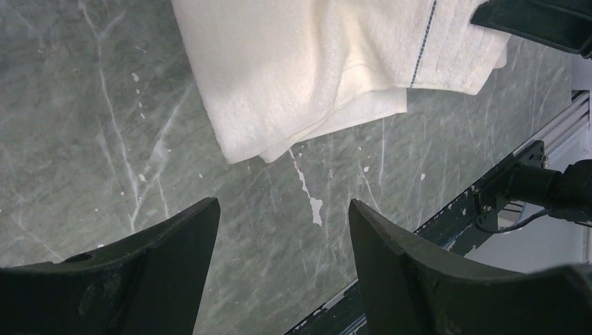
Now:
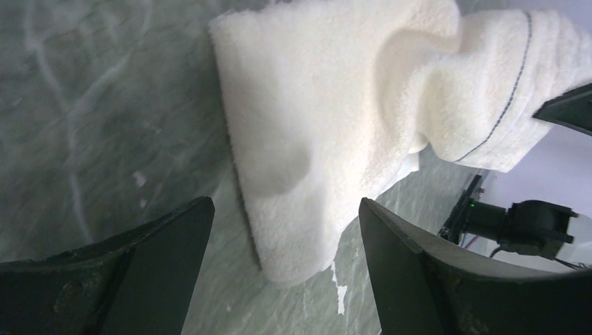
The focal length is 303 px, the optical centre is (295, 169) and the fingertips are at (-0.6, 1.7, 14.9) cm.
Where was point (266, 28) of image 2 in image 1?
out of view
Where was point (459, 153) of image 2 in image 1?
[405, 68]
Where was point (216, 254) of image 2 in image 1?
[187, 135]
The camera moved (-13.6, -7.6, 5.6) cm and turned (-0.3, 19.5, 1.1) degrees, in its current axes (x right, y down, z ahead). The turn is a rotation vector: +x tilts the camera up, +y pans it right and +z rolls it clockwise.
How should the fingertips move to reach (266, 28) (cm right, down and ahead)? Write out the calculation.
In image 1: out of view, so can't triangulate
Depth ≈ 13.3 cm
Right of the camera = (x − centre x) × depth / focal length = (266 − 295) × 13.3 / 303 = -1.3 cm
Down from the camera = (y − centre y) × depth / focal length = (28 − 169) × 13.3 / 303 = -6.2 cm
Offset = (right, down, depth) − fingertips = (-1.3, -6.2, 13.3) − (-0.6, 1.7, 14.9) = (-0.7, -7.9, -1.6) cm
Between the fingers? no
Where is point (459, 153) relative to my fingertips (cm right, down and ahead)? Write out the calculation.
In image 1: (405, 68)
Lens distortion: small
With the camera's turn undone = (405, 68) rotated by (0.3, -19.5, -1.1) degrees = (296, 71)
Parallax in x = 296 − 459 = -163 px
Pixels from centre = 296 − 295 = 1 px
Depth = (focal length × move right − pixels from centre × move ahead) / parallax = (303 × (-13.6) − 1 × 5.6) / (-163) = (-4120.8 − 5.6) / (-163) = -4126.4 / (-163) = 25.3 cm
Right of the camera = (x − centre x) × depth / focal length = (459 − 295) × 25.3 / 303 = 13.7 cm
Down from the camera = (y − centre y) × depth / focal length = (153 − 169) × 25.3 / 303 = -1.3 cm
Offset = (right, down, depth) − fingertips = (13.7, -1.3, 25.3) − (-0.6, 1.7, 14.9) = (14.3, -3.0, 10.4) cm
Between the fingers? no
